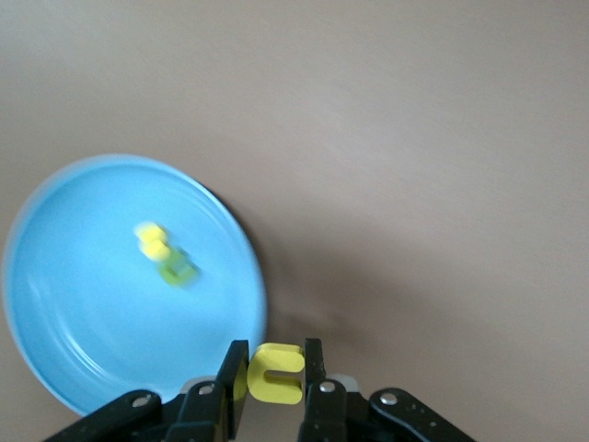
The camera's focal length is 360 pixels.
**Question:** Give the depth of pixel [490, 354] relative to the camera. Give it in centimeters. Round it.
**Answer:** About 24 cm from the camera.

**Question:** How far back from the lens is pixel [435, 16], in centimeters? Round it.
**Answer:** Around 23 cm.

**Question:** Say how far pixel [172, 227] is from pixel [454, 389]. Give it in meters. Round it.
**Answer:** ~0.23 m

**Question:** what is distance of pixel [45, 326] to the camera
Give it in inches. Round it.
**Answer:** 11 in or so.

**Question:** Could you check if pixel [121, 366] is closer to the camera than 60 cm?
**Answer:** Yes

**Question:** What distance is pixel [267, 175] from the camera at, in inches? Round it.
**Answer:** 10 in or so.

